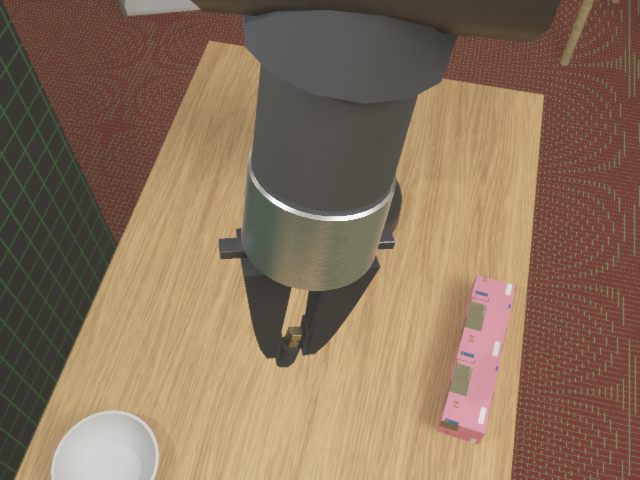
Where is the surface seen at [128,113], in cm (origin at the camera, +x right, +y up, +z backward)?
(-59.9, 39.6, -222.8)

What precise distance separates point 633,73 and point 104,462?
2146 mm

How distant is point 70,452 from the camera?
0.728 meters

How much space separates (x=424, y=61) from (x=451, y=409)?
54.3 centimetres

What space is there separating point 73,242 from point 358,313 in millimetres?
894

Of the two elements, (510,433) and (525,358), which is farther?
(525,358)

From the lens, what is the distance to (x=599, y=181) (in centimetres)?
208.3

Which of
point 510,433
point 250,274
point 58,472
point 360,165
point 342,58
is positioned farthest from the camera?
point 510,433

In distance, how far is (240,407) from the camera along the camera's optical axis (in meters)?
0.775

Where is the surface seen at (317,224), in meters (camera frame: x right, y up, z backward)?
(-0.001, 0.007, -0.313)

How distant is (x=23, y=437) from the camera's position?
1.464 m

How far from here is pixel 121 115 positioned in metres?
2.223

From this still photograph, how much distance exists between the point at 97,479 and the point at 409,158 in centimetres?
54.6

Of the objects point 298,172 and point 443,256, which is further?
point 443,256

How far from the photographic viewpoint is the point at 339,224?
314 millimetres

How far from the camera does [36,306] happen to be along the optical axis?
1.413 metres

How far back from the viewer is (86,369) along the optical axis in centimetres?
79.9

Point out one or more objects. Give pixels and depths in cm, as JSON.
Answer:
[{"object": "box", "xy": [476, 360], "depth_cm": 76.0}]
